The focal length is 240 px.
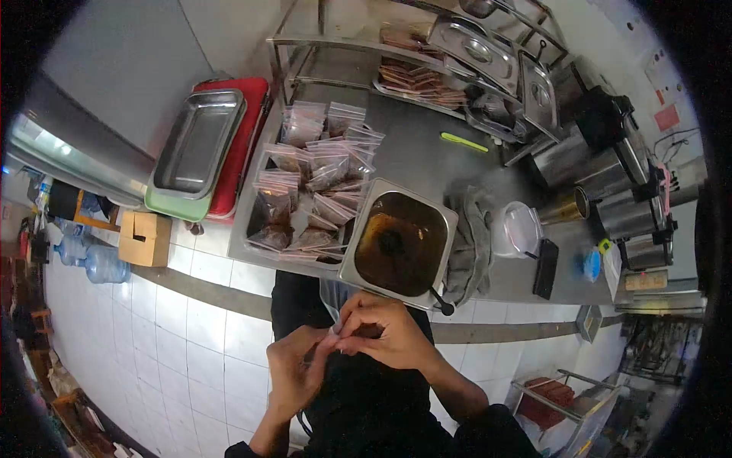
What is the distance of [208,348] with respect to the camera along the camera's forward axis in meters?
1.117

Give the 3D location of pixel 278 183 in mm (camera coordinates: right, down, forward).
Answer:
(-132, -90, 371)

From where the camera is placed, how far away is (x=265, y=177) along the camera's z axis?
370mm

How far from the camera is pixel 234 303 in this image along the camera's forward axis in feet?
3.784

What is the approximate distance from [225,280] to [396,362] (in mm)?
1205

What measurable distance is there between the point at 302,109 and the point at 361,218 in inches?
10.25

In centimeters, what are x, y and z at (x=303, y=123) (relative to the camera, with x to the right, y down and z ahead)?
(-10.5, -22.3, 41.2)

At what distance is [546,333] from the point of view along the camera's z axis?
1.142 m

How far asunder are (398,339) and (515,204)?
0.403 metres

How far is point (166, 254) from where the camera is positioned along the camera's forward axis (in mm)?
1120

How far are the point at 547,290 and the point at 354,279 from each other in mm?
558

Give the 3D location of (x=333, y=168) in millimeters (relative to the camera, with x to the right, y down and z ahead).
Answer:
(-44, -125, 417)

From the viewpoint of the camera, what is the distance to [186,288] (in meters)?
1.141

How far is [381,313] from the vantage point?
0.835 feet

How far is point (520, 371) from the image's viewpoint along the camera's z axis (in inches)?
43.54

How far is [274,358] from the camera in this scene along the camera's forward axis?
232 mm
